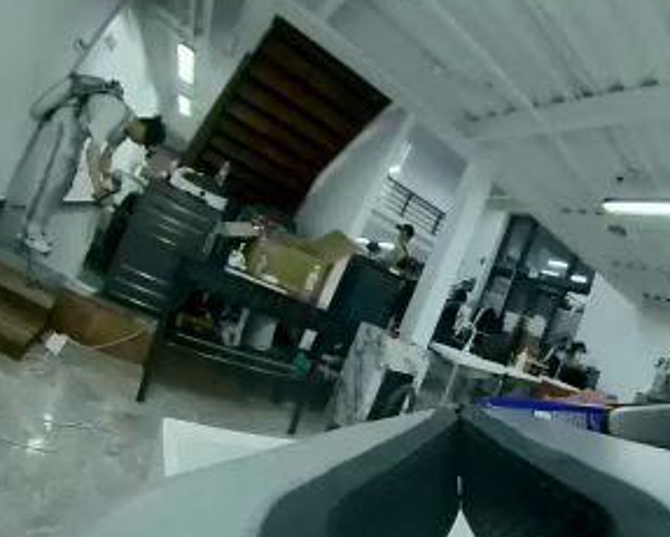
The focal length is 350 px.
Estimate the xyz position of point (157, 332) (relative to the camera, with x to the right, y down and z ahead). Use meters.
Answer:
(-0.971, 0.350, 1.961)

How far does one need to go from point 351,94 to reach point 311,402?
2.764 m

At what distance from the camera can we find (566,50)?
1619 mm

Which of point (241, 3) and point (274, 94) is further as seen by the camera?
point (274, 94)

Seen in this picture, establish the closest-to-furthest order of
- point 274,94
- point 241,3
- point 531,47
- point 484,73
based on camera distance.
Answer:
point 531,47 → point 484,73 → point 241,3 → point 274,94

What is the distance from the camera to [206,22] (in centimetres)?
294.2

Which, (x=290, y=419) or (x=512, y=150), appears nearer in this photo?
(x=290, y=419)

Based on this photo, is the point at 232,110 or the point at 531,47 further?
the point at 232,110

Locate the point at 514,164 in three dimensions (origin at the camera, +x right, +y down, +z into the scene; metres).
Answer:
(1.880, -1.121, 3.325)

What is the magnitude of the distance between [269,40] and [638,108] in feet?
9.657

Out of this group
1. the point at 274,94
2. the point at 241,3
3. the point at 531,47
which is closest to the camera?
the point at 531,47

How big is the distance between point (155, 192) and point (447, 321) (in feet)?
9.971

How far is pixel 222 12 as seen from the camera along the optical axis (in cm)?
297.2

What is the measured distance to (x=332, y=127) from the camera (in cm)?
348.9

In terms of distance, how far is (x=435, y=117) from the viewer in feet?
9.339

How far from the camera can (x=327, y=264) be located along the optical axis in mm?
2694

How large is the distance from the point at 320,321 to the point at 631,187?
3076 mm

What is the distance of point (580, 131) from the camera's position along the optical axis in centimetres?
227.0

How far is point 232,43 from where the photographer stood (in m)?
3.299

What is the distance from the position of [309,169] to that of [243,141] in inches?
31.64

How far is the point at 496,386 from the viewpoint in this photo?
3.500 metres

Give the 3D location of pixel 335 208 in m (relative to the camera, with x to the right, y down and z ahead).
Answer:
(-0.011, -0.582, 3.509)

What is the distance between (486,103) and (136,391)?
10.772ft
